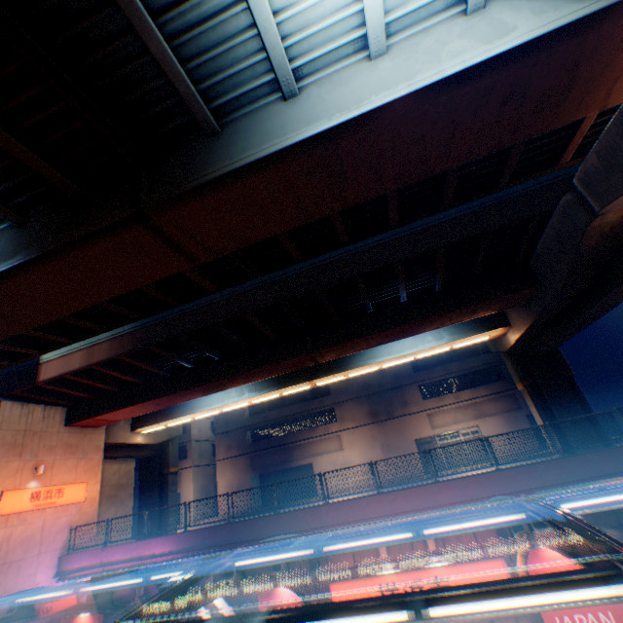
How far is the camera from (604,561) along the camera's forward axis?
3.92m

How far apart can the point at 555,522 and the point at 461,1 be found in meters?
9.06

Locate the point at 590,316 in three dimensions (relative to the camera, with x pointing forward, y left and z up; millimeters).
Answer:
(14906, -13346, -256)

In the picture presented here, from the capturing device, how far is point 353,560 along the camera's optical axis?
1280 centimetres

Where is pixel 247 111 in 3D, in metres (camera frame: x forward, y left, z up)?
(6.44, 1.32, 4.14)

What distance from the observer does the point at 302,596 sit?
427 inches

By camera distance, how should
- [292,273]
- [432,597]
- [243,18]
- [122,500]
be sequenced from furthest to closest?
1. [122,500]
2. [292,273]
3. [243,18]
4. [432,597]

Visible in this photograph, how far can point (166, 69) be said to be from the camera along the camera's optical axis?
17.5 feet

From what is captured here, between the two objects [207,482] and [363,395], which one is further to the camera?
[207,482]

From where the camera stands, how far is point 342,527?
9.95 metres

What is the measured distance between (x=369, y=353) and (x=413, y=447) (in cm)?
1712

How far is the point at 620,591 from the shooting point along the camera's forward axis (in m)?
3.24

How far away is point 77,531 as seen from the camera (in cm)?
1775

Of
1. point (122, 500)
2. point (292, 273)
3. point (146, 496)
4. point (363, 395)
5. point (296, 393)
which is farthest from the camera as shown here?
point (296, 393)

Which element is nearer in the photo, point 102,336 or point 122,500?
point 102,336

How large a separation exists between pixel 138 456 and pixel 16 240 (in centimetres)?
2477

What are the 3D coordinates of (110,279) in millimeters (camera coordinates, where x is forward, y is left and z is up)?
(8000, 5162, 812)

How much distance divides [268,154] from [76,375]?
17.2 meters

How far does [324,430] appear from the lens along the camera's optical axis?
115 ft

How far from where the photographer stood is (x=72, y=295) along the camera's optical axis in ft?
27.1

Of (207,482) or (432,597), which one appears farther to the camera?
(207,482)

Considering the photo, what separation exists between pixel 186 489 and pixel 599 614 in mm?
37959

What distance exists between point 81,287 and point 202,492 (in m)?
38.5
